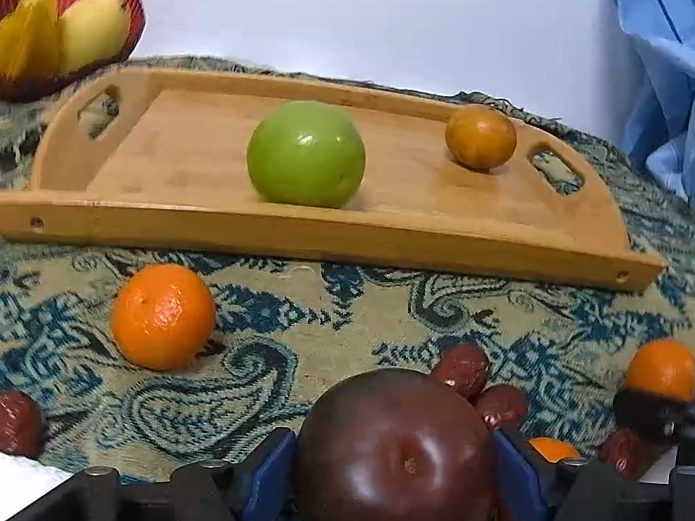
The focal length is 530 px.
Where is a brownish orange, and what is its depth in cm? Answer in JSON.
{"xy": [480, 137], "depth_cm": 36.2}
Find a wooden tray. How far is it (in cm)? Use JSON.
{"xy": [329, 234], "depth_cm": 24.5}
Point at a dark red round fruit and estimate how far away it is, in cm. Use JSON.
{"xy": [393, 465], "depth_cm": 12.8}
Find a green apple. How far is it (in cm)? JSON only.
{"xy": [306, 153], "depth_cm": 23.4}
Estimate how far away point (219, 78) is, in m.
0.407
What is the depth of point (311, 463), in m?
0.134
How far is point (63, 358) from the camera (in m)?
0.176
